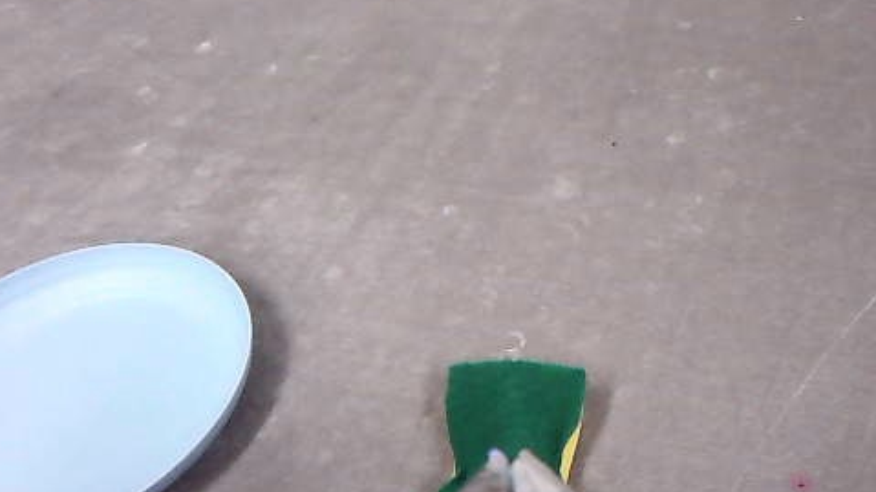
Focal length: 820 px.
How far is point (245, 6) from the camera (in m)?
0.75
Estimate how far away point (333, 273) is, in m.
0.50
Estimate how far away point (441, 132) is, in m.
0.59
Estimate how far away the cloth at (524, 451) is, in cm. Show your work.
Physical size ≈ 6.0 cm
Endpoints: (448, 439), (575, 460)
Size in pixels = √((575 − 448)² + (460 − 439)²) = 129 px
Depth = focal length × physical size ÷ size in pixels = 820 × 6.0 ÷ 129 = 38.1 cm
